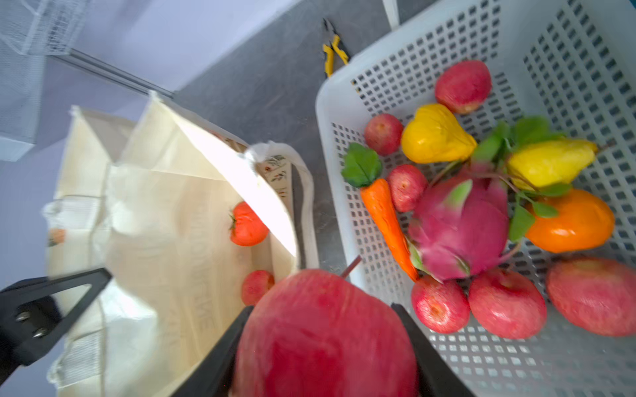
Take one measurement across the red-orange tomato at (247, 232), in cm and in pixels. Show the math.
Real size ≈ 6.7 cm
Edges: (232, 213), (257, 244)
Size in pixels = √((257 − 232)² + (244 − 213)²) = 40 px
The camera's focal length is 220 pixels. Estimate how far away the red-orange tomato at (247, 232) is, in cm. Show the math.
Depth = focal length × real size ÷ size in pixels = 220 × 6.7 ÷ 40 = 36.9 cm
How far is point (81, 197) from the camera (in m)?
0.232
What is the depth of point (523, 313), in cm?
20.3
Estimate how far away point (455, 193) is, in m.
0.213
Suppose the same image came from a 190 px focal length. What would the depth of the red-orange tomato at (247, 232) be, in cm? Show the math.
Depth = focal length × real size ÷ size in pixels = 190 × 6.7 ÷ 40 = 31.8 cm
